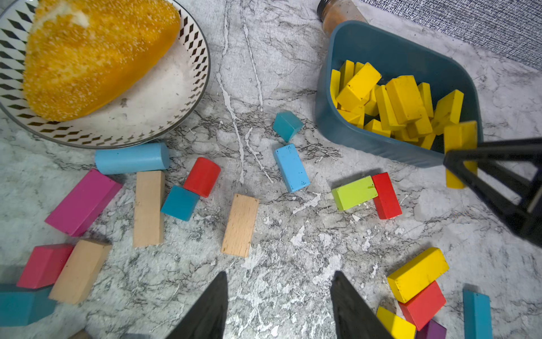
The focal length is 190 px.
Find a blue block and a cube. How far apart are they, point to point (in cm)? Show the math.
Blue block: pixel (286, 157), depth ≈ 24.6 cm
Cube: pixel (181, 201), depth ≈ 20.7 cm
Offset in the image plane ≈ 12.7 cm
Depth offset = 24.6 - 20.7 = 3.9 cm
Total distance = sqrt(offset in the image plane^2 + depth offset^2) = sqrt(12.7^2 + 3.9^2) = 13.3 cm
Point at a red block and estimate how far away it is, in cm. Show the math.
Position in the image: (204, 174)
Opposite edges: (195, 192), (211, 161)
Apparent size = sqrt((211 - 195)^2 + (192 - 161)^2) = 35 px
True size ≈ 3.6 cm
Depth = focal length * true size / apparent size = 190 * 3.6 / 35 = 19.5 cm
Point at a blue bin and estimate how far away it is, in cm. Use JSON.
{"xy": [360, 43], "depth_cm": 27.9}
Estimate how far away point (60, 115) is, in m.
0.178
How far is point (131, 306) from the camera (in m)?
0.190
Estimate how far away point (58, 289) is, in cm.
17.1
